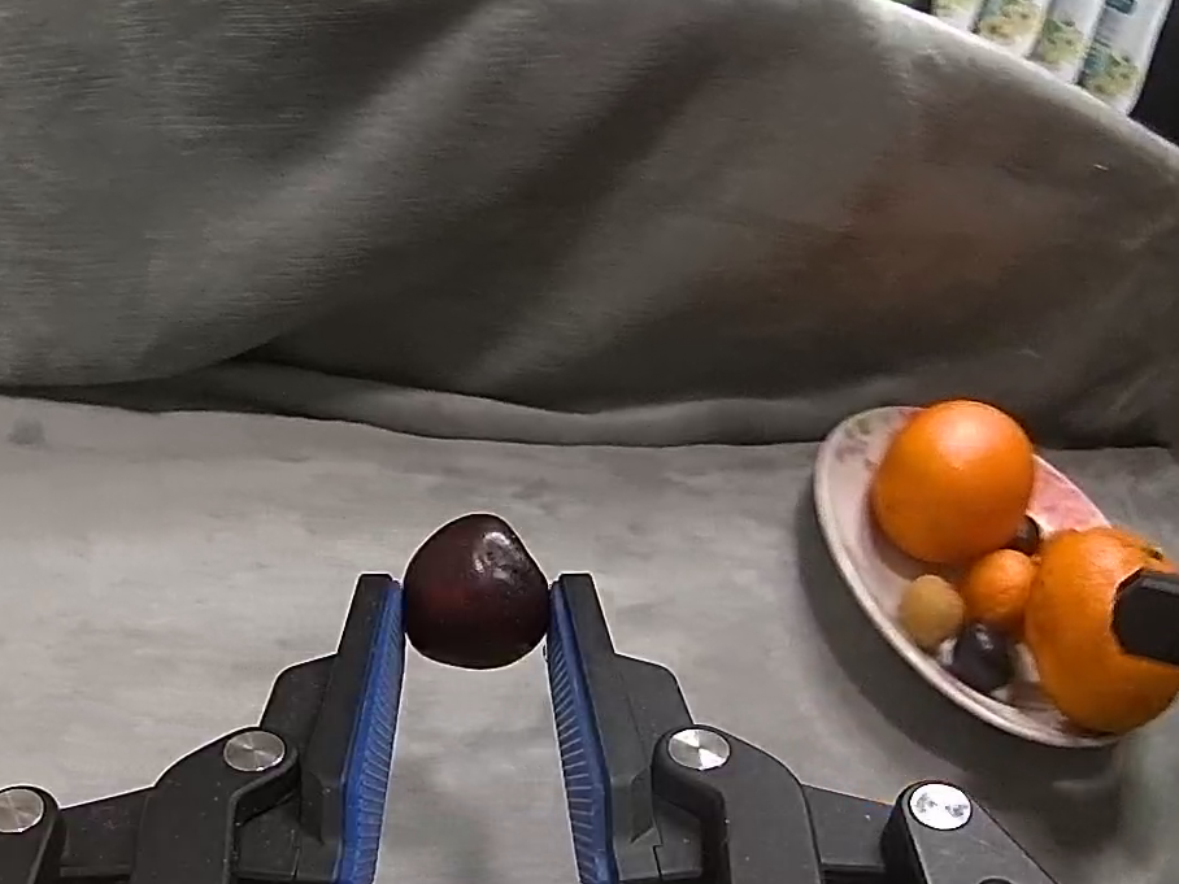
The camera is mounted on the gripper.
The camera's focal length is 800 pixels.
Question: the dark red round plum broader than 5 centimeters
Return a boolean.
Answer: False

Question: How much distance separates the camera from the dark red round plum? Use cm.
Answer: I'd say 11.5 centimeters.

